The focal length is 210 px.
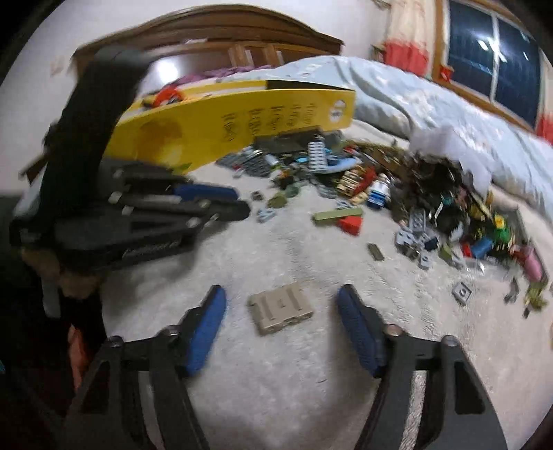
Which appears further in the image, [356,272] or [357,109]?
[357,109]

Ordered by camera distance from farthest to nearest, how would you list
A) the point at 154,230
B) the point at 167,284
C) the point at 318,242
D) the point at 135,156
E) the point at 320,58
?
the point at 320,58
the point at 135,156
the point at 318,242
the point at 167,284
the point at 154,230

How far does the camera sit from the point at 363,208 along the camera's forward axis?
0.185m

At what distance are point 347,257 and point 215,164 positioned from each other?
19.6 cm

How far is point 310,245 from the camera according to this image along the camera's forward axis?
15.1 cm

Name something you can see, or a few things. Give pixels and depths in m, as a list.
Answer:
- tan brick (280,309): 0.110 m

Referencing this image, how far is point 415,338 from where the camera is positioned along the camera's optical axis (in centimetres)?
7.0

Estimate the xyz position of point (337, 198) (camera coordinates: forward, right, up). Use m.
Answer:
(0.196, 0.054, 0.032)

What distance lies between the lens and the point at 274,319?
105 millimetres

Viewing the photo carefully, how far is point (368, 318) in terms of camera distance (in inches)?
3.32

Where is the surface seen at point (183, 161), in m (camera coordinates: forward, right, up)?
(0.226, -0.117, 0.085)

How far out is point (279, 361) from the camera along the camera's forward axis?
0.305ft

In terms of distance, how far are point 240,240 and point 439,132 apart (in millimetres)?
231

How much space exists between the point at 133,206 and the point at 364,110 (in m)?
0.560

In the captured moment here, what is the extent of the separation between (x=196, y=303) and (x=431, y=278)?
0.534ft

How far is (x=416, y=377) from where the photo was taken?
77mm

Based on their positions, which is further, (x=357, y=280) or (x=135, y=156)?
(x=135, y=156)

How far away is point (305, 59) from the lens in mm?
824
